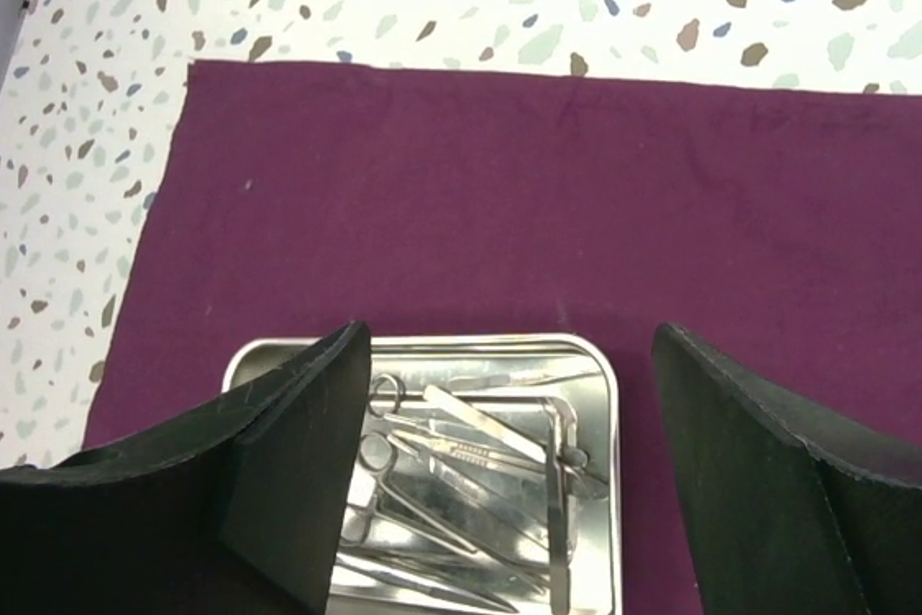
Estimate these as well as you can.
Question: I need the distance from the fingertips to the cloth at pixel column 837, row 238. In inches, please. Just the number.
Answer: 9.7

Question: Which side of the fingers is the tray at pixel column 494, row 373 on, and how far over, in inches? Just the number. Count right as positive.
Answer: -0.5

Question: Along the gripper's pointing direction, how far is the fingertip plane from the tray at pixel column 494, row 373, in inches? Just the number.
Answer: 4.3

